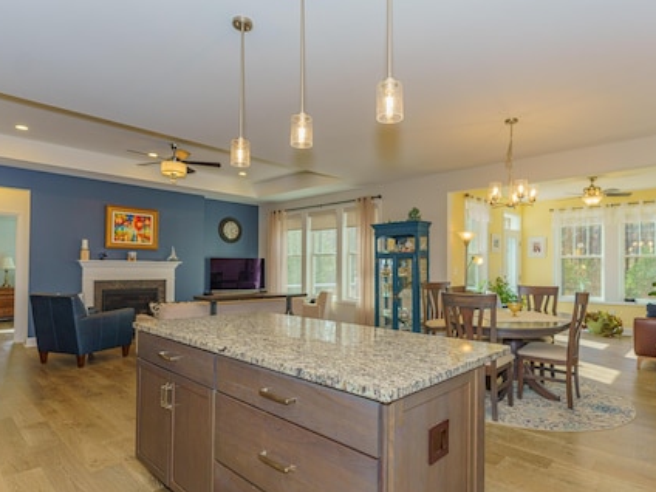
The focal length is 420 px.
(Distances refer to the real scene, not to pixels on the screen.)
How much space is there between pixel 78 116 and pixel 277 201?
452cm

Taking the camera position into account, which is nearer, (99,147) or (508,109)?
(508,109)

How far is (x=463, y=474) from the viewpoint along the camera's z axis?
57.0 inches

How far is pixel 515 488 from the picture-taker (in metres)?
2.18

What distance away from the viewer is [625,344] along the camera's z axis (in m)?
6.30

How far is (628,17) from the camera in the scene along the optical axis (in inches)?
93.7

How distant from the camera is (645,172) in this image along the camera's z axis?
5846mm

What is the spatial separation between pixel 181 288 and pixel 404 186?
4527 mm

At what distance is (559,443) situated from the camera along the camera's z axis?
271cm

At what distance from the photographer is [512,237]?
8362 millimetres

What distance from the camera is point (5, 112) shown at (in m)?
4.71

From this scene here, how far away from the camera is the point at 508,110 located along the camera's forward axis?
372cm

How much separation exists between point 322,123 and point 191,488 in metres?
3.37

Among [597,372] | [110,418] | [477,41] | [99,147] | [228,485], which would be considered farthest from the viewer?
[99,147]

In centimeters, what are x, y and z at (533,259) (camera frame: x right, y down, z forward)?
(429, 29, 843)

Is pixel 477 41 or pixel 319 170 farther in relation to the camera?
pixel 319 170

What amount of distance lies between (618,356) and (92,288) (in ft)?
25.8

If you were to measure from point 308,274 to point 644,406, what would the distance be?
5882 millimetres

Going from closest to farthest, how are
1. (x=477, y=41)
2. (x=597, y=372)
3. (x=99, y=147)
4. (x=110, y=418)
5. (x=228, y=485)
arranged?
(x=228, y=485)
(x=477, y=41)
(x=110, y=418)
(x=597, y=372)
(x=99, y=147)

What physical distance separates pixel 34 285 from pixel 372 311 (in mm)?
5140

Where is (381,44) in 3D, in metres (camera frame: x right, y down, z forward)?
(0.35, -1.30, 2.74)

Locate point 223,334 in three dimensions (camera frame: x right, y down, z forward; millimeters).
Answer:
(-501, 437, 2024)
